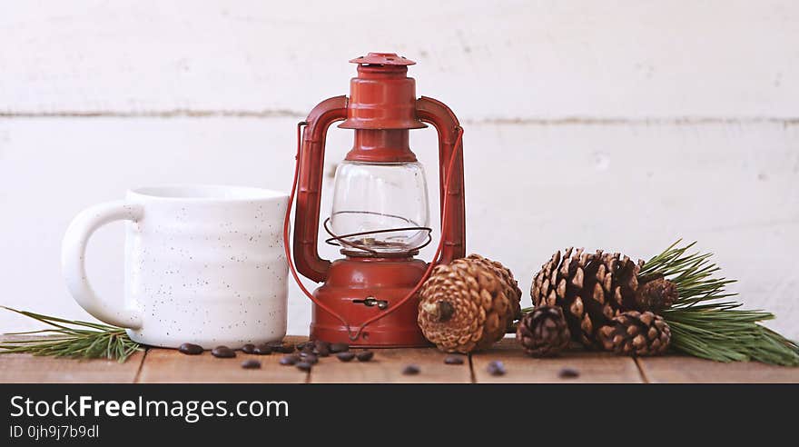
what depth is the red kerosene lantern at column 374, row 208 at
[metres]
Looks like 1.067 m.
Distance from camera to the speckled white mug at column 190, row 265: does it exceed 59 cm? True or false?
True
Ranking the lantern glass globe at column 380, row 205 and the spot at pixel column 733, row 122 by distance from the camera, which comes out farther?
The spot at pixel column 733, row 122 is further away.
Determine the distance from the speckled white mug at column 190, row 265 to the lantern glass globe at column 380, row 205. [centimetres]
Best guess: 12.8 cm.
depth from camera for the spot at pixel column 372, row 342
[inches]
It's about 41.1 in away.
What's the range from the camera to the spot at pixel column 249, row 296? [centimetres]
The depth is 102.6 cm.
